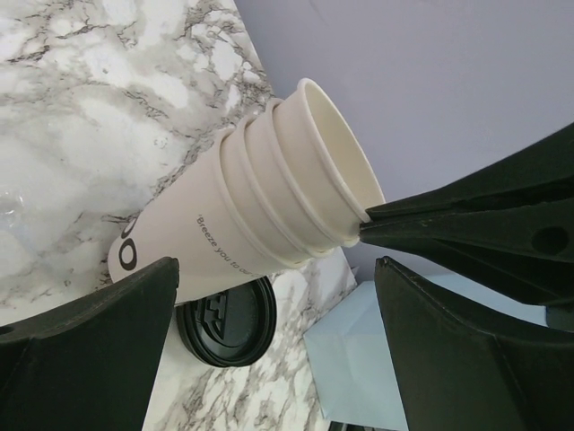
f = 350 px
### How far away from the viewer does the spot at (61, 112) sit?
That's 23.1 cm.

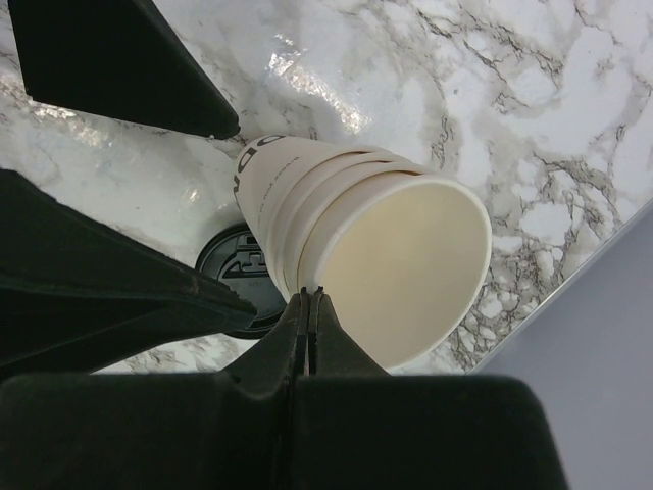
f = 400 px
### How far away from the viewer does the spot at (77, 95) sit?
That's 14.7 cm.

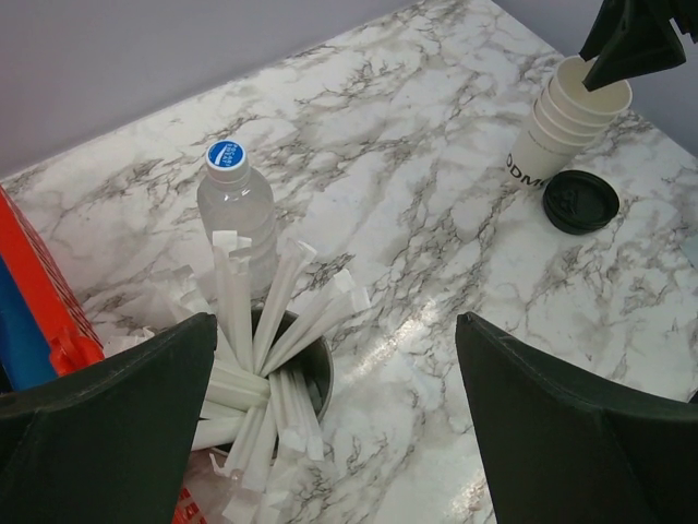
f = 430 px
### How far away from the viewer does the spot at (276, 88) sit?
That's 62.9 cm.

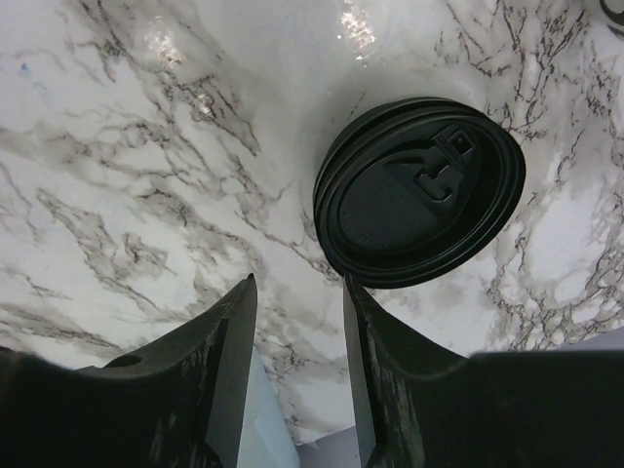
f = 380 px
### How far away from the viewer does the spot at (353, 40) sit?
That's 14.7 cm.

